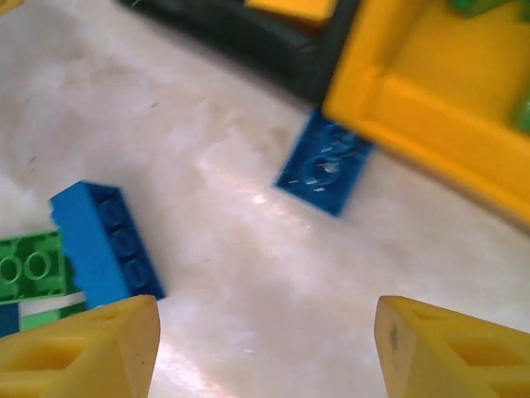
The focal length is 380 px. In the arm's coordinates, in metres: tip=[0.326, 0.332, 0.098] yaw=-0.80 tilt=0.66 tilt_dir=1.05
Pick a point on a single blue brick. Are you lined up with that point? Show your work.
Single blue brick: pixel (327, 172)
Where the gripper would land, going straight down: (303, 280)
Gap right in the picture ≈ 0.013 m
Gap up in the picture ≈ 0.047 m
Picture right, in the arm's axes = (cos(yaw), sin(yaw)) = (cos(-0.80), sin(-0.80)) = (0.697, -0.717)
Picture up, in the arm's axes = (-sin(yaw), cos(yaw)) = (0.717, 0.697)
Move = gap right * picture right + gap up * picture up = 0.013 * (0.697, -0.717) + 0.047 * (0.717, 0.697) = (0.043, 0.023) m
New position = tip + move = (0.326, 0.332) + (0.043, 0.023) = (0.369, 0.355) m
Distance to move = sqrt(0.043^2 + 0.023^2) = 0.049 m
Lined up (within 0.02 m)? 0.049 >= 0.02, so no
